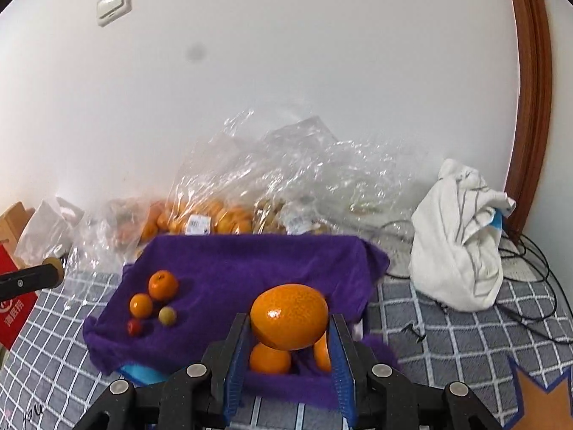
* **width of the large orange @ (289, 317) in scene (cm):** 3.4
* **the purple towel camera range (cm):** 36.5
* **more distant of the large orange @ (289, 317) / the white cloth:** white cloth
